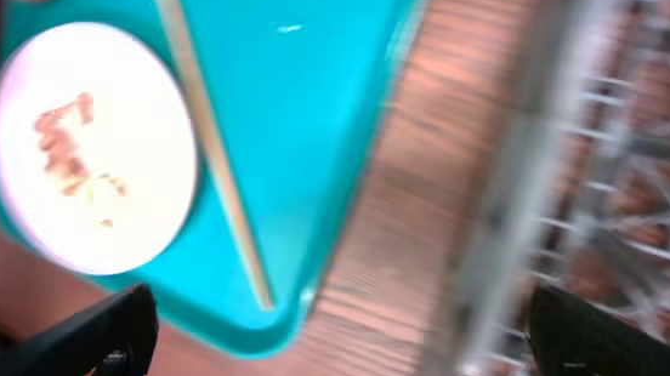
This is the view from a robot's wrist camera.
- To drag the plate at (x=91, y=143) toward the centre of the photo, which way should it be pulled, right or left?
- right
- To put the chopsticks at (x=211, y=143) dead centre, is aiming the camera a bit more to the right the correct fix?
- no
